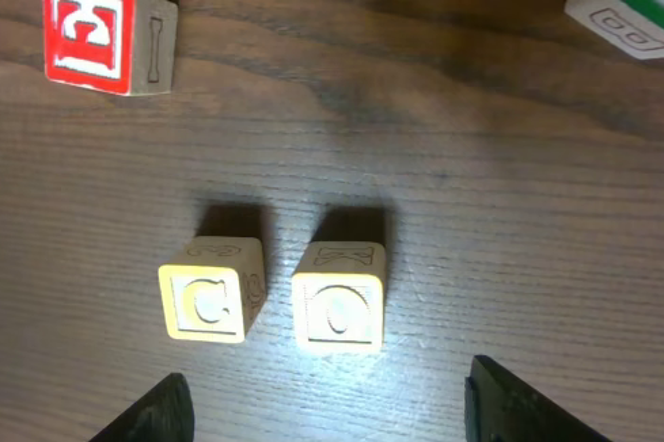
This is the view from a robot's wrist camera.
To point right at the red-lettered cube at (109, 35), I need to shift 2in left and 3in up.
Distance from the fingertips to the yellow cube at (211, 278): 3in.
